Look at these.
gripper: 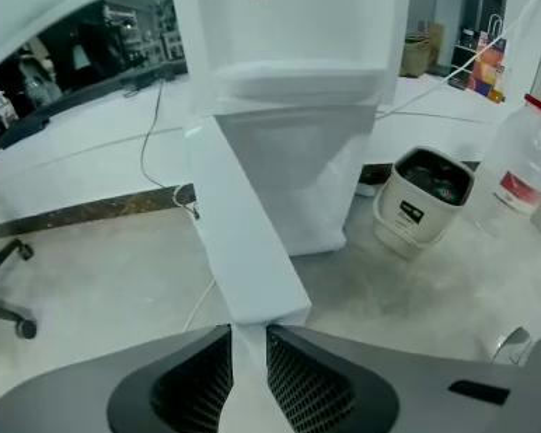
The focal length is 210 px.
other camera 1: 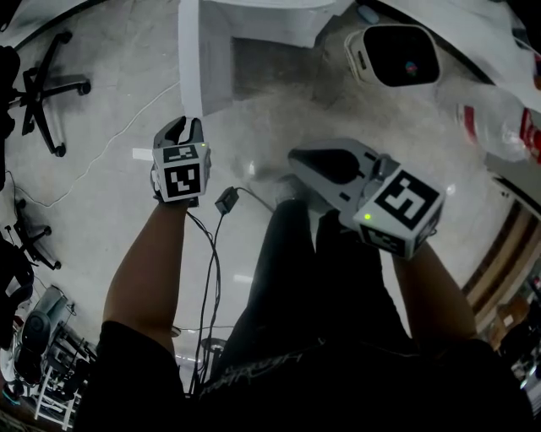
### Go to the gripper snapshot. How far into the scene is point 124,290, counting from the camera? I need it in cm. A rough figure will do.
Estimated at 48 cm.

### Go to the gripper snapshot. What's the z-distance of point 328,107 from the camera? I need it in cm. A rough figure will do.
That's 28 cm.

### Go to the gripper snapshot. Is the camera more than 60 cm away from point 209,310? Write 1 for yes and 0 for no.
0

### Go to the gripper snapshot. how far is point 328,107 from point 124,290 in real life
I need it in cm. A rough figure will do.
Close to 64 cm.

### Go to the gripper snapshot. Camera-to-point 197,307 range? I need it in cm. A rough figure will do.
Depth: 47 cm.

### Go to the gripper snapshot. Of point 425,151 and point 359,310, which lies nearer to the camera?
Looks like point 359,310.

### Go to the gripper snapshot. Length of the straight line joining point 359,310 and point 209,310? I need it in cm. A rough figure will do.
roughly 36 cm

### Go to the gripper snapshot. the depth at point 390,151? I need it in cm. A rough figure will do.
About 70 cm from the camera.

